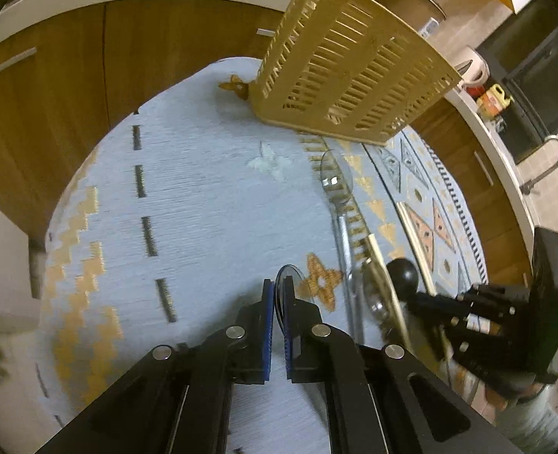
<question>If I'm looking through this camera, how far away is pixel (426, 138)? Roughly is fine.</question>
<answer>0.79m</answer>
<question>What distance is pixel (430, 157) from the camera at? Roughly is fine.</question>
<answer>0.33m</answer>
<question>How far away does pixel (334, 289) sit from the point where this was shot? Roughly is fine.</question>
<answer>0.17m</answer>
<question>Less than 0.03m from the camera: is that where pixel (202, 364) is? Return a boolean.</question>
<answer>false</answer>
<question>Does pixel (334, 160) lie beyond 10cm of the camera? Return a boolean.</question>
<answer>true</answer>
